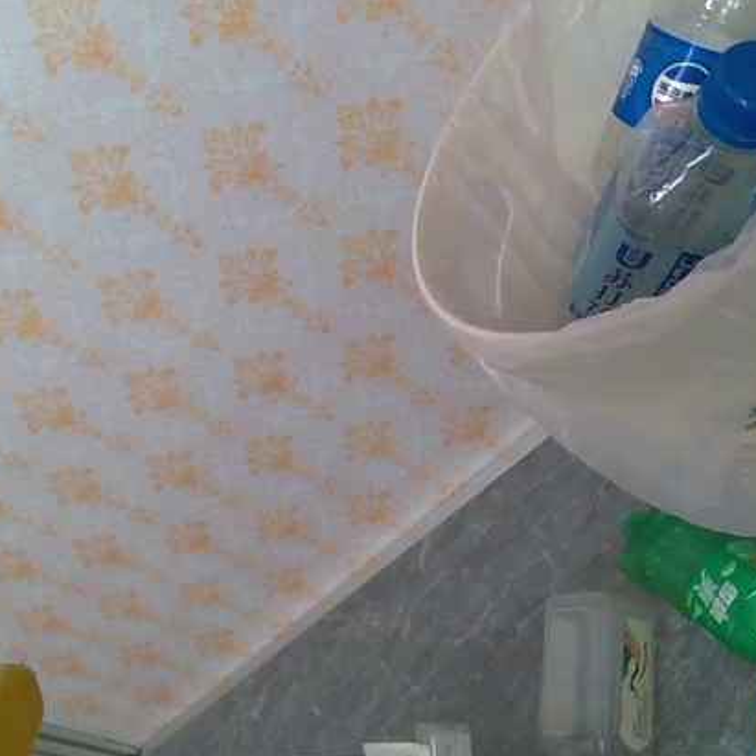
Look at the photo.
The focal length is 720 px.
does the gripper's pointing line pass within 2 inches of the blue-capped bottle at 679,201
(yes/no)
No.
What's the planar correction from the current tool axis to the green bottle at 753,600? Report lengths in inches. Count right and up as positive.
(7.4, -7.0)
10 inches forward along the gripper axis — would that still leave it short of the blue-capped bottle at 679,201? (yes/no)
No.
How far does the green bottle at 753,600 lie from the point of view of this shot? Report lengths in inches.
15.1
